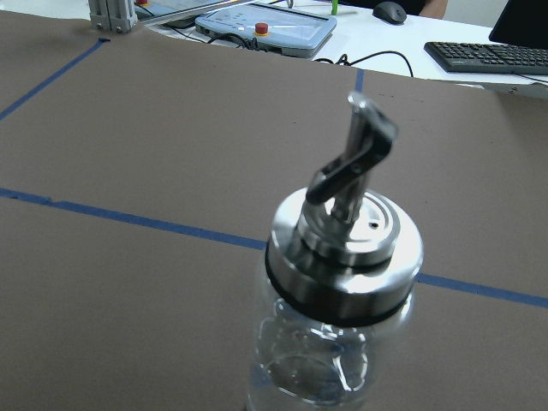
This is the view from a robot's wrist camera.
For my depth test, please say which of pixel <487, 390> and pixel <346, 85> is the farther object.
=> pixel <346, 85>
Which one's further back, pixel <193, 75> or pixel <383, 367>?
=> pixel <193, 75>
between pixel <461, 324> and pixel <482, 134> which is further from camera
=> pixel <482, 134>
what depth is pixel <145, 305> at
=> around 11.4in
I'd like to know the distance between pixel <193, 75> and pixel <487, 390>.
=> around 19.7in
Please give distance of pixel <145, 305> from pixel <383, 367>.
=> around 6.9in
